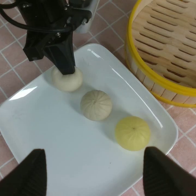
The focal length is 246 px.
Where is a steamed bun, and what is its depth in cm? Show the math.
Position in the image: (96, 104)
Edge pixels: (81, 100), (111, 110)
Apparent span = sqrt((111 - 81)^2 + (110 - 100)^2) = 32 px
Physical span ≈ 5.3 cm
Distance from the camera = focal length * physical span / apparent span = 246 * 5.3 / 32 = 40.7 cm
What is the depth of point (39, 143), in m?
0.42
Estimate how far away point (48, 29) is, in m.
0.33
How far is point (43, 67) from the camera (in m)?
0.48
